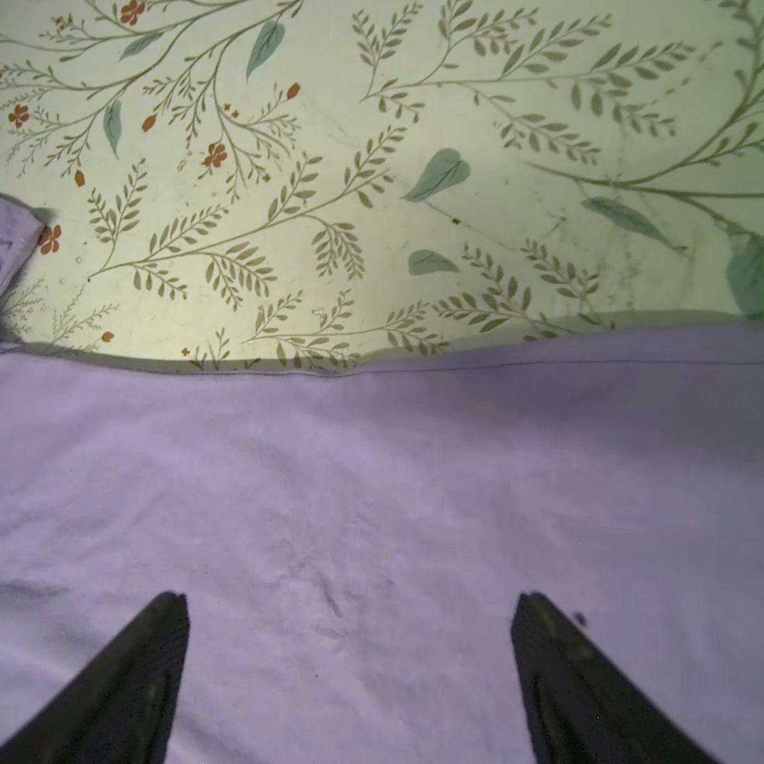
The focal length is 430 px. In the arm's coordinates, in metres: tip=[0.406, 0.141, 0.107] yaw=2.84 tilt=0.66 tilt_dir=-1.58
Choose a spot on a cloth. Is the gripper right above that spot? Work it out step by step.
Cloth: pixel (2, 491)
Going straight down, the gripper lands at: (395, 533)
Offset right in the image ≈ -0.211 m
Offset up in the image ≈ 0.012 m
Image right, in the arm's axes = (cos(yaw), sin(yaw)) = (cos(2.84), sin(2.84)) = (-0.955, 0.297)
Image up, in the arm's axes = (-sin(yaw), cos(yaw)) = (-0.297, -0.955)
Move = offset right × image right + offset up × image up = -0.211 × (-0.955, 0.297) + 0.012 × (-0.297, -0.955) = (0.198, -0.074) m
Target = tip + move = (0.406, 0.141) + (0.198, -0.074) = (0.604, 0.067) m
Distance to move = √(0.198² + (-0.074)²) = 0.211 m
Lined up (within 0.02 m)? 0.211 ≥ 0.02, so no
